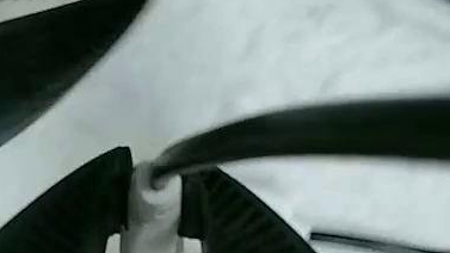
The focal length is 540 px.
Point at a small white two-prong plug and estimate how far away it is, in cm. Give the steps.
Position in the image: (148, 224)
Endpoints: (128, 216), (180, 216)
Apparent size = 180 − 128 = 52 px
Physical size ≈ 1.2 cm
Distance from the camera = focal length × physical size ÷ apparent size = 540 × 1.2 ÷ 52 = 12.5 cm
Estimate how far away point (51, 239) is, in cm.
10.0
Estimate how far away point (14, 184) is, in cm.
25.1
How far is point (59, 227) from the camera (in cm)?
10.4
